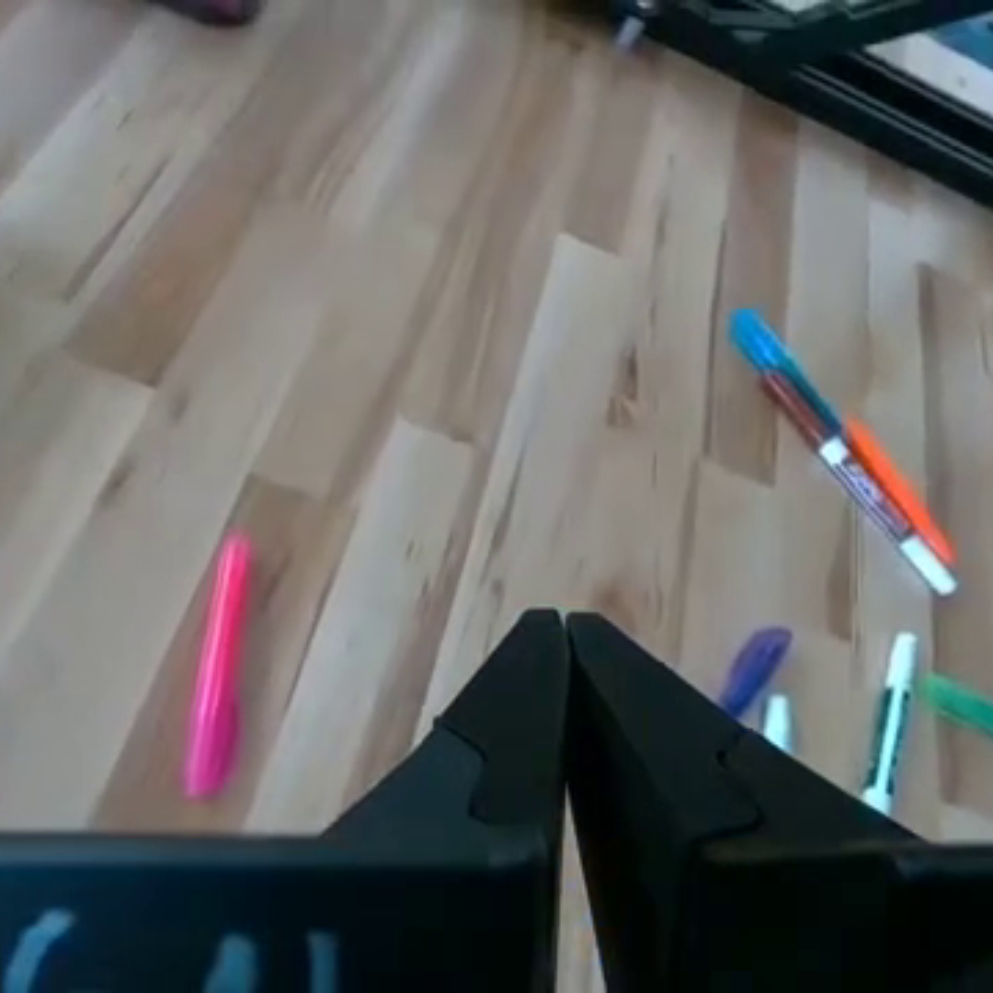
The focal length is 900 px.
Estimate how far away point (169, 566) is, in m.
0.308
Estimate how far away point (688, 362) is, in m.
0.439
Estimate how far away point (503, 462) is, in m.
0.375
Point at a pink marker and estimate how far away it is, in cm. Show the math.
Pixel: (216, 663)
Edge pixels: (205, 797), (240, 532)
Span in pixels = sqrt((240 - 205)**2 + (797 - 532)**2) = 267 px
True span ~ 9.1 cm
Depth = focal length * true span / span in pixels = 900 * 9.1 / 267 = 30.7 cm
